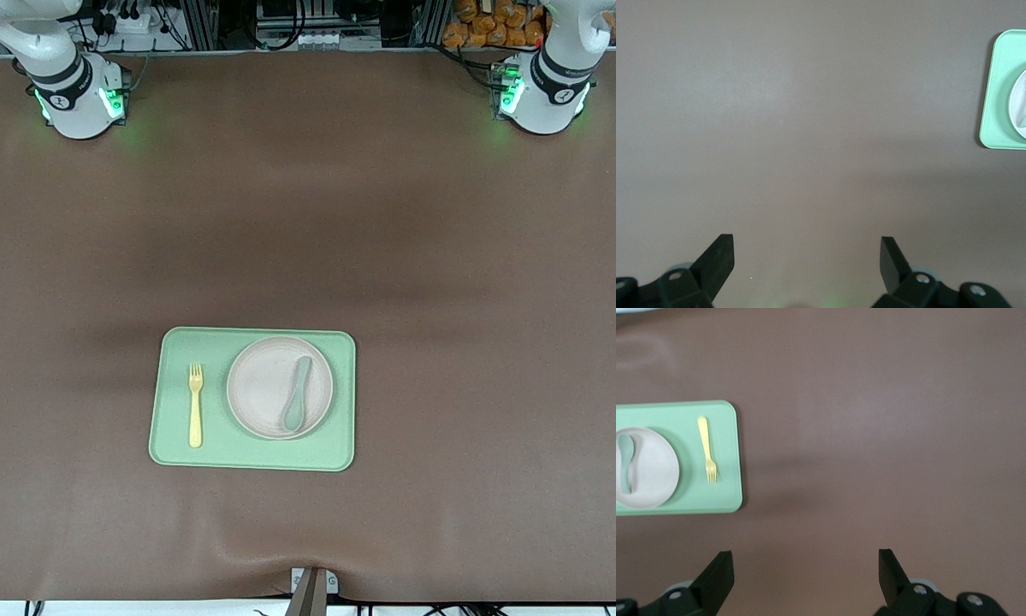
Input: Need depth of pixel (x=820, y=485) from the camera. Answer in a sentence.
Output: The distance from the camera to pixel (x=820, y=485) is 59.5 centimetres.
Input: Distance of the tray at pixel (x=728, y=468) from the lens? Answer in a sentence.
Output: From the lens, the tray at pixel (x=728, y=468) is about 59.4 centimetres away.
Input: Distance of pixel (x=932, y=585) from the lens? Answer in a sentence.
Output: Pixel (x=932, y=585) appears at a camera distance of 61.0 centimetres.
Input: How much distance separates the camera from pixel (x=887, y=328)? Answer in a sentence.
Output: The photo places pixel (x=887, y=328) at a depth of 55.2 centimetres.
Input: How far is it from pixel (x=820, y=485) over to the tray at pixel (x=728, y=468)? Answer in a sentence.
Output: The 3D distance between pixel (x=820, y=485) and the tray at pixel (x=728, y=468) comes to 22.6 centimetres.
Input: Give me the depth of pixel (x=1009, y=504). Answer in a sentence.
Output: Looking through the camera, pixel (x=1009, y=504) is about 58.3 centimetres away.
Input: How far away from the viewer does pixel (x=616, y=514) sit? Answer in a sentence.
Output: The photo places pixel (x=616, y=514) at a depth of 61.4 centimetres.
